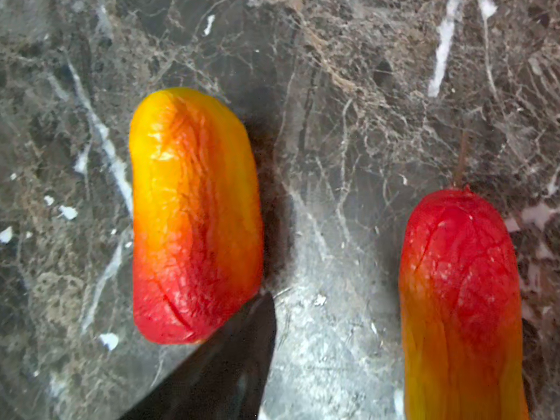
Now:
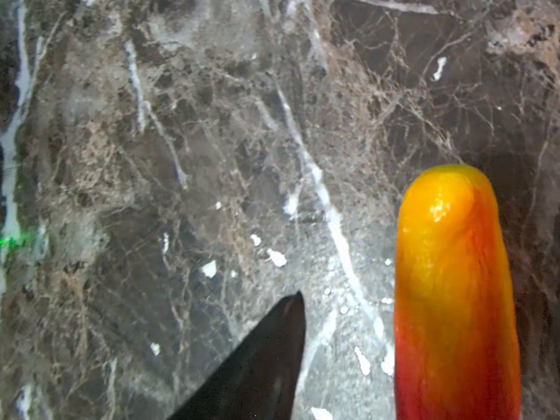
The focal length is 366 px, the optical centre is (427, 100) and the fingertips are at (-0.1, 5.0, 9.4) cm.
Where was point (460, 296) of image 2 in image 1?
[172, 187]
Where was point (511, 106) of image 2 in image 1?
[266, 48]
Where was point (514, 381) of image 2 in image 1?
[241, 256]
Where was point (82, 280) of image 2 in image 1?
out of view
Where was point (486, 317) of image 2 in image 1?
[199, 202]
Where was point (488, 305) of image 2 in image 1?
[201, 193]
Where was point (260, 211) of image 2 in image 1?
[52, 174]
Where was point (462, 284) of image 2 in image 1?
[174, 178]
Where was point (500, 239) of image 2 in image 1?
[242, 151]
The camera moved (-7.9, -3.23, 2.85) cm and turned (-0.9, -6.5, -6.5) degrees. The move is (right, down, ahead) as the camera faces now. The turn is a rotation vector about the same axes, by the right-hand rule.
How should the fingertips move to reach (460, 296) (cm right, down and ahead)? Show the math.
Same point in image 1: (172, 187)
Lens distortion: small
Without the rotation = (172, 187) rotated by (0.9, 6.5, 6.5) degrees = (223, 150)
Disparity in x = 223 − 460 = -237 px
Pixels from centre = 223 − 427 = -204 px
Depth = (focal length × move right − pixels from centre × move ahead) ÷ disparity = (366 × (-7.9) − (-204) × 2.85) ÷ (-237) = (-2891.4 − (-581.4)) ÷ (-237) = -2310 ÷ (-237) = 9.7 cm
Right of the camera ≈ 0.9 cm
Down from the camera ≈ 4.9 cm
Offset = (right, down, depth) − fingertips = (0.9, 4.9, 9.7) − (-0.1, 5.0, 9.4) = (1.0, -0.1, 0.3) cm
Would the fingertips close on that exact spot? yes
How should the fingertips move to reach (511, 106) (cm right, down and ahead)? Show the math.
Same point in image 1: (266, 48)
Lens distortion: small
Without the rotation = (266, 48) rotated by (0.9, 6.5, 6.5) degrees = (320, 29)
Disparity in x = 320 − 511 = -191 px
Pixels from centre = 320 − 427 = -107 px
Depth = (focal length × move right − pixels from centre × move ahead) ÷ disparity = (366 × (-7.9) − (-107) × 2.85) ÷ (-191) = (-2891.4 − (-304.95)) ÷ (-191) = -2586.45 ÷ (-191) = 13.5 cm
Right of the camera = (x − centre x) × depth ÷ focal length = (511 − 427) × 13.5 ÷ 366 = 3.1 cm
Down from the camera = (y − centre y) × depth ÷ focal length = (106 − 100) × 13.5 ÷ 366 = 0.2 cm
Offset = (right, down, depth) − fingertips = (3.1, 0.2, 13.5) − (-0.1, 5.0, 9.4) = (3.2, -4.8, 4.1) cm
Would the fingertips close on that exact spot? no
